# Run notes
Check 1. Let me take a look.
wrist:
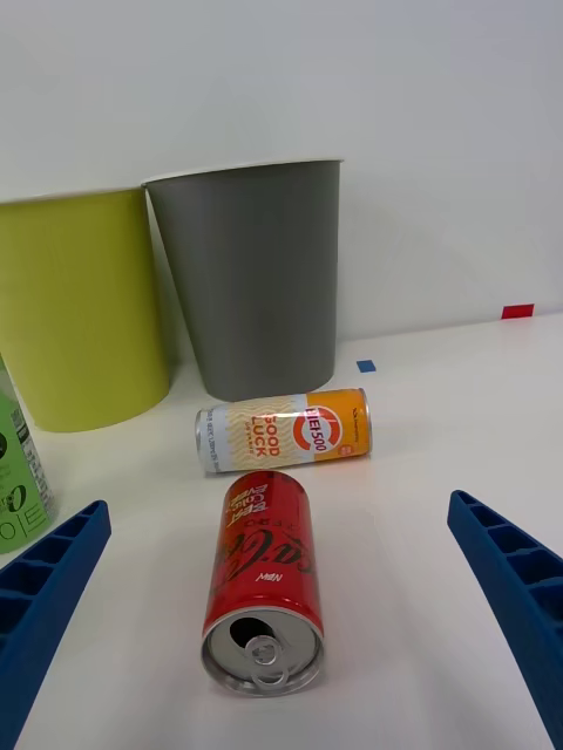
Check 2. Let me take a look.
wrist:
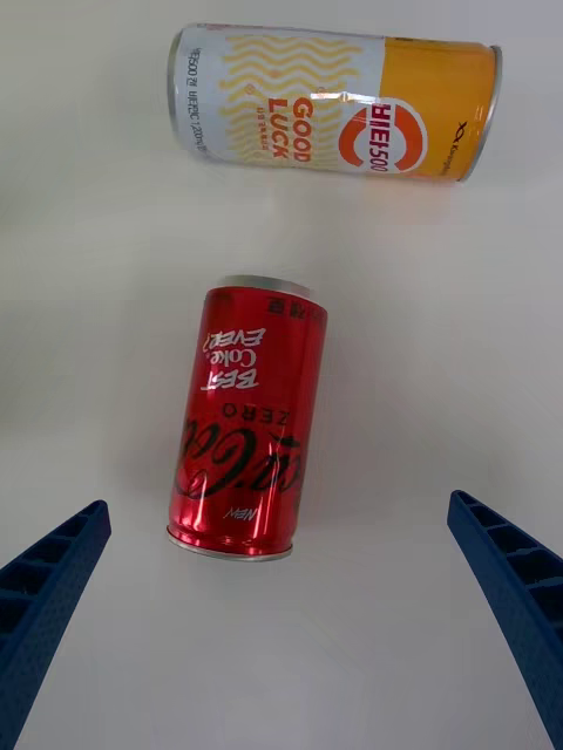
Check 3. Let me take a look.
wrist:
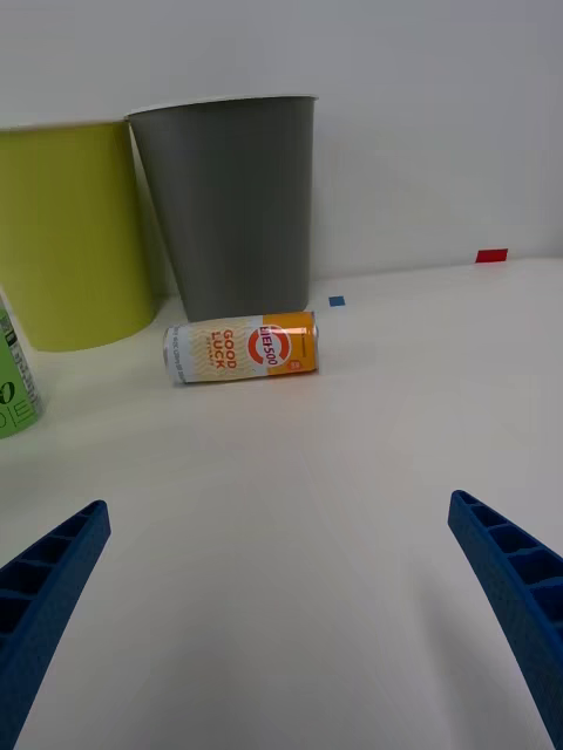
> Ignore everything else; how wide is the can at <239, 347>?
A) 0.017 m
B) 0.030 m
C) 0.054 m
C
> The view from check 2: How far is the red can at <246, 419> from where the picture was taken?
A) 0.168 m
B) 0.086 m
A
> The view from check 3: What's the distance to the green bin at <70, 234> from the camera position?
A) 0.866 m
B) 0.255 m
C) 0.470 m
C
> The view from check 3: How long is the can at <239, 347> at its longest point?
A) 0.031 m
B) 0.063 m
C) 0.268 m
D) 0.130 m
D
